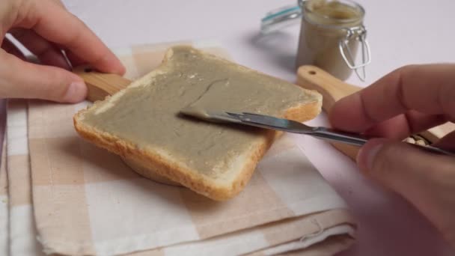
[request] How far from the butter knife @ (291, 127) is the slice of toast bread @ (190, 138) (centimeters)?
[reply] approx. 5.5 cm
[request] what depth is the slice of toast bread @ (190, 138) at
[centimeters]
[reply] approx. 36.7 cm
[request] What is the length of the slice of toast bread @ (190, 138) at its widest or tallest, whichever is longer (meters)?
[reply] approx. 0.136 m
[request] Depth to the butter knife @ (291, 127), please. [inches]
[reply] approx. 14.5 in
